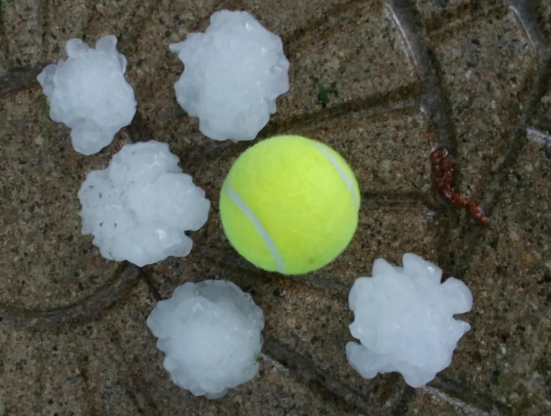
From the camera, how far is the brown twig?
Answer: roughly 39.4 centimeters
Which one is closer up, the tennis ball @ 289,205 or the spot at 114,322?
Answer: the tennis ball @ 289,205
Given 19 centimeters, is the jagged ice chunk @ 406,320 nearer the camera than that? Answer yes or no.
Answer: no
